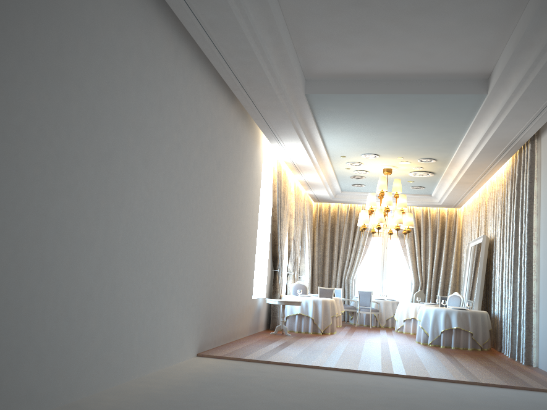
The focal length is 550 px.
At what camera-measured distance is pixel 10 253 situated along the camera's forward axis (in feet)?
12.9

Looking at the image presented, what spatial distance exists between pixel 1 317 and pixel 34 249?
573 mm

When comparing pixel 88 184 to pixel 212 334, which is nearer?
pixel 88 184

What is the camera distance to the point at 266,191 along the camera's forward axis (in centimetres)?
1328

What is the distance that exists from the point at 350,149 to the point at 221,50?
20.2ft

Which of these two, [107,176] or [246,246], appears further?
[246,246]

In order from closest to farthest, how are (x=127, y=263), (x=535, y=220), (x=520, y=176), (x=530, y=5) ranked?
1. (x=127, y=263)
2. (x=530, y=5)
3. (x=535, y=220)
4. (x=520, y=176)

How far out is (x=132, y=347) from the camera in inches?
235

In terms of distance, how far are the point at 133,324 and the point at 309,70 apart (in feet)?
16.4

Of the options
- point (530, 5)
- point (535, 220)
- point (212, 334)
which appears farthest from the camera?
point (535, 220)

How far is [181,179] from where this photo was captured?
7.21m

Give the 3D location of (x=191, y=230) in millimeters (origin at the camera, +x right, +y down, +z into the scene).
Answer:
(-1146, 361, 7684)

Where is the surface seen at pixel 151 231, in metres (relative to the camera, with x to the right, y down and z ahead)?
(-1.42, 0.31, 6.32)

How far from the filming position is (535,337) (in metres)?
9.66

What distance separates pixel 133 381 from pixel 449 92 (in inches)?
252

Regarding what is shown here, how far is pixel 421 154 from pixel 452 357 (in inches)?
189

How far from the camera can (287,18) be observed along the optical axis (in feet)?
23.6

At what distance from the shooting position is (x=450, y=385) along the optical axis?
7159mm

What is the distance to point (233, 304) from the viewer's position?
10048 millimetres

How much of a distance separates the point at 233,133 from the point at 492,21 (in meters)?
4.47

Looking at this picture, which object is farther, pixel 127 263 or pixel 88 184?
pixel 127 263

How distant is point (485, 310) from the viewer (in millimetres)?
13606

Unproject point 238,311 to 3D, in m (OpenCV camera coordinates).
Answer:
(-0.66, 2.05, 10.47)
